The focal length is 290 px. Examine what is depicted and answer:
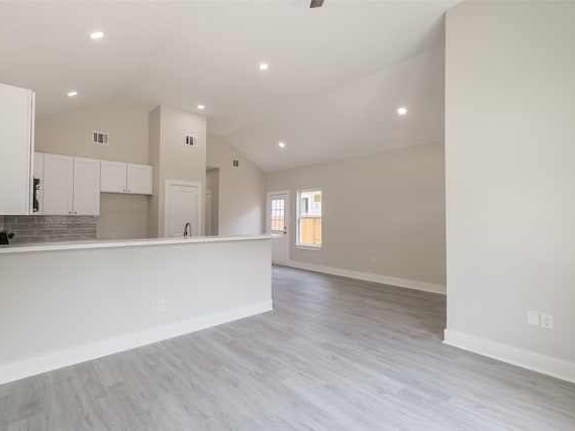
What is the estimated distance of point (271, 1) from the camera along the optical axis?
268 cm

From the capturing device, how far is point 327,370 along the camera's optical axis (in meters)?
2.42

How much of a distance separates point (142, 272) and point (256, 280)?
1.47 meters

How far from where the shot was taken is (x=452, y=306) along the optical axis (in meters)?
3.02

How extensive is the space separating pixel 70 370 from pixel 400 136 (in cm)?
566

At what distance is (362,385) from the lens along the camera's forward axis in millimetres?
2230

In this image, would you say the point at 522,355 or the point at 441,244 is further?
the point at 441,244

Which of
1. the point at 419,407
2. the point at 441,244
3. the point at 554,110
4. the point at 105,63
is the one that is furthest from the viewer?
the point at 441,244

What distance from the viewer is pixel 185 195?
220 inches

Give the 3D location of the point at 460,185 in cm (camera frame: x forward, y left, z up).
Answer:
(298, -173, 30)

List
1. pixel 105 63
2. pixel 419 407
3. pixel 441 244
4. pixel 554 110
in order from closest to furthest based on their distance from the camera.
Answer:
pixel 419 407, pixel 554 110, pixel 105 63, pixel 441 244

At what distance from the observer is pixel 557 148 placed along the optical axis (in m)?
2.47

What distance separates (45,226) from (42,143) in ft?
4.36

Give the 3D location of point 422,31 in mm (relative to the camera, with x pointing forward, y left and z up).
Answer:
(3292, -1502, 2048)

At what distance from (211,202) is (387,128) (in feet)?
15.2

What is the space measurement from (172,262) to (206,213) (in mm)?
4694

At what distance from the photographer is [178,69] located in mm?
3945

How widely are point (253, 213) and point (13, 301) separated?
6.10 m

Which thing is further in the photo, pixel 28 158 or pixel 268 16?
pixel 268 16

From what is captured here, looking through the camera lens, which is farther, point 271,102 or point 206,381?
point 271,102

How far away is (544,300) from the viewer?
2.51 metres

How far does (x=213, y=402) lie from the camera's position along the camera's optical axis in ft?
6.52

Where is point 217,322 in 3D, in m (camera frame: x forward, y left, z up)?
(3.43, 0.83, -1.27)
